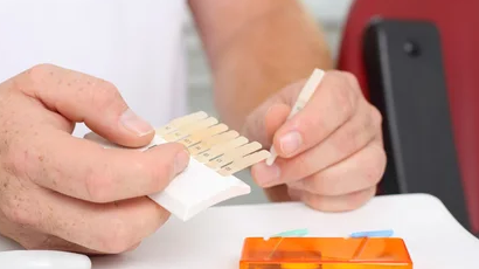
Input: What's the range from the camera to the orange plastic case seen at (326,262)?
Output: The depth is 634 millimeters.
